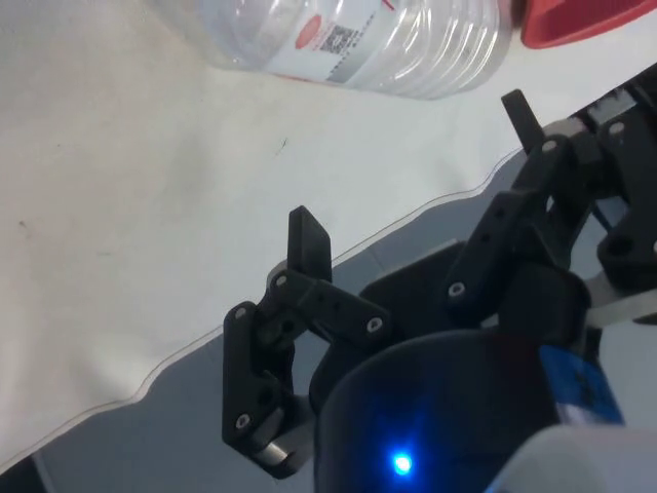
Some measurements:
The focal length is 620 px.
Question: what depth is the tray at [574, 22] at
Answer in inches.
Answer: 17.6in

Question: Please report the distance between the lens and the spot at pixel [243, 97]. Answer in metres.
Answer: 0.338m

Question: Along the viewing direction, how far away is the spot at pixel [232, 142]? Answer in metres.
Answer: 0.370m

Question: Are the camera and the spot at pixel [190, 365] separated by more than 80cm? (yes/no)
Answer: yes

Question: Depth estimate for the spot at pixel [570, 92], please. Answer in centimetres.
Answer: 60.7cm

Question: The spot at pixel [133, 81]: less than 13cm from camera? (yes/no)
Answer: no

